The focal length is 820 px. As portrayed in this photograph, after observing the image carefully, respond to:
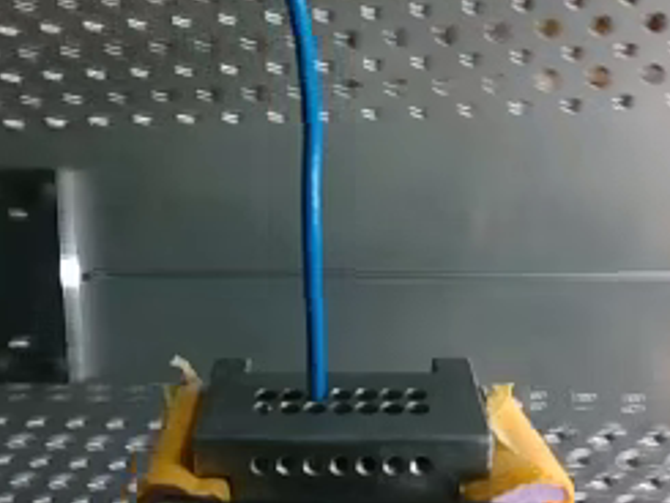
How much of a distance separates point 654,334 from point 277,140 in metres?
0.178

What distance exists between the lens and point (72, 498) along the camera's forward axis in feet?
1.285

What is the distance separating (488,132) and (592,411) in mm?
127

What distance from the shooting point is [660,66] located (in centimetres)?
33.1

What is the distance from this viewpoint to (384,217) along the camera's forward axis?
35.4 centimetres

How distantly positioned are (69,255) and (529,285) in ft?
0.672

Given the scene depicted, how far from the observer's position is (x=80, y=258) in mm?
377

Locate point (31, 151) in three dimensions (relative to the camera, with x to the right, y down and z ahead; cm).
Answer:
(-13.7, -4.5, 37.3)

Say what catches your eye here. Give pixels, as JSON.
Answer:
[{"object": "cable", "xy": [307, 154]}]

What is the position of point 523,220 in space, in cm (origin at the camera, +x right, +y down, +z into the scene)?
(7.9, -1.3, 34.5)

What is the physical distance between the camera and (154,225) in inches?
14.55

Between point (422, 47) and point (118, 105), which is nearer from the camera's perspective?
point (422, 47)

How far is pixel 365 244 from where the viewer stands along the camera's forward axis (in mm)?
356

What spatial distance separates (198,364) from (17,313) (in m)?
0.088

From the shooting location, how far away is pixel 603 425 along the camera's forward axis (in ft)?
1.151

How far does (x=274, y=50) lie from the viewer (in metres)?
0.351

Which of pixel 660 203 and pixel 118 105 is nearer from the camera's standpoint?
pixel 660 203
